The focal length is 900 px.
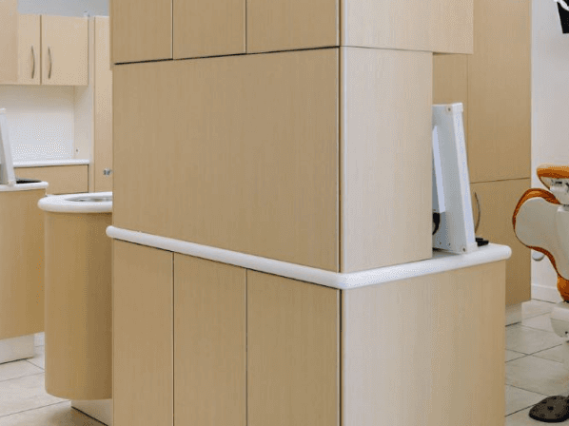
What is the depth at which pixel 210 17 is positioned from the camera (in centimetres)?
269

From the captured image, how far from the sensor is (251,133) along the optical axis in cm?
255

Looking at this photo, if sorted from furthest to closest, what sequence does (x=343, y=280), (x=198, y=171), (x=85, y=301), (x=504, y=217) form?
(x=504, y=217) > (x=85, y=301) > (x=198, y=171) > (x=343, y=280)

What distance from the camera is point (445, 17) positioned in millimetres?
2507

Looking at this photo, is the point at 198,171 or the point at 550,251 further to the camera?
the point at 550,251

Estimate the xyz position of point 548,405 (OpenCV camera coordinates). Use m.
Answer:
(1.25, 0.91, 4.21)

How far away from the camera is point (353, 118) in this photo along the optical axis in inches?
89.8

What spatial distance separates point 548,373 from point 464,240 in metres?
2.63

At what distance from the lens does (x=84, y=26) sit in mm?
6670

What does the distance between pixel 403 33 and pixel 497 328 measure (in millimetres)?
941

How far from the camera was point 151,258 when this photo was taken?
301 centimetres

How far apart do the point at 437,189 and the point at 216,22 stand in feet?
2.67

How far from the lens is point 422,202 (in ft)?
8.13

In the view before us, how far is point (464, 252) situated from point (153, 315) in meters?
1.08

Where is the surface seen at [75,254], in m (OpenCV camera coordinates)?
(-0.94, 0.19, 4.11)

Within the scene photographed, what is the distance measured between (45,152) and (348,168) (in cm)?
475

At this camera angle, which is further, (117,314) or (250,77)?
(117,314)

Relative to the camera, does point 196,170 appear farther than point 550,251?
No

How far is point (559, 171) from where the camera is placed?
3.84 m

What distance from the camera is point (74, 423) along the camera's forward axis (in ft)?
13.9

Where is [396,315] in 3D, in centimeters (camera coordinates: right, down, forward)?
(30, 27, 240)

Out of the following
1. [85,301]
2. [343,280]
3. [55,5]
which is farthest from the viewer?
[55,5]

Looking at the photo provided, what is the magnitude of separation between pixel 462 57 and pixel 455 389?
3299mm
